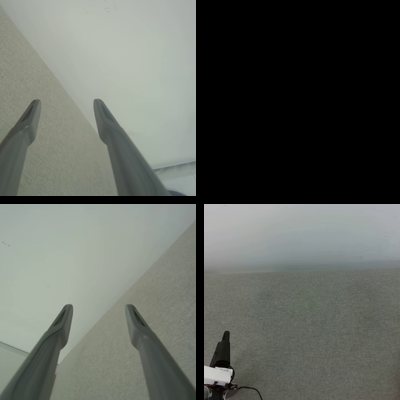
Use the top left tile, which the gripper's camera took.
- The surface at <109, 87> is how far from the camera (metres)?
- 0.713m.
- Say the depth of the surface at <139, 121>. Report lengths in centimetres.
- 88.7cm.
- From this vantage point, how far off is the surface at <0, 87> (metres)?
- 0.193m.
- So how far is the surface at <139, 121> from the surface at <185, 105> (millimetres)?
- 258mm.
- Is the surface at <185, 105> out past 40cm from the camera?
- Yes.
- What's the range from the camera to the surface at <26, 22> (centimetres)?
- 48.3cm.
